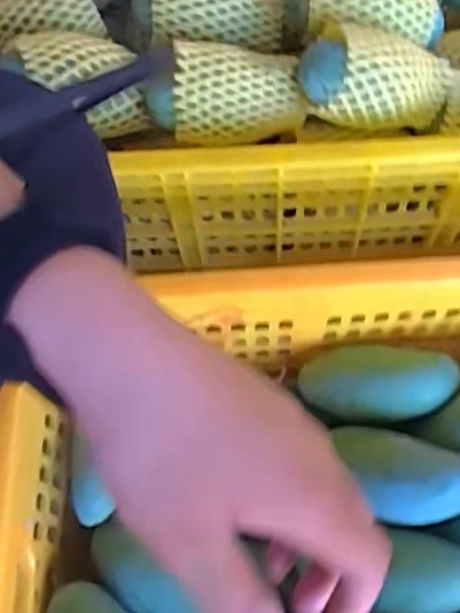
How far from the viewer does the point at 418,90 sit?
47.2cm

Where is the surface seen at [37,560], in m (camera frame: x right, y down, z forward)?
(-0.117, 0.155, 0.436)

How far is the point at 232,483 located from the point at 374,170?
30.9cm

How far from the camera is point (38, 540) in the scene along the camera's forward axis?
0.439 m

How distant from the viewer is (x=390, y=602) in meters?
0.419

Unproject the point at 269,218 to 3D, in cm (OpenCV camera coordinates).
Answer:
(3.2, -7.1, 54.3)

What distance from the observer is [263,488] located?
215 mm

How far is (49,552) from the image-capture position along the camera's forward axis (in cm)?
45.6

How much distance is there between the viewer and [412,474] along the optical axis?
0.435 m

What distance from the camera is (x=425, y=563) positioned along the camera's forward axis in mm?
423

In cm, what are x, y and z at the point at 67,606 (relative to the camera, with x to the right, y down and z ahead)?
(-9.7, 18.0, 42.9)

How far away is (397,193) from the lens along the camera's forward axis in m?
0.511

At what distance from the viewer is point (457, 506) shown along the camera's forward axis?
1.417 ft
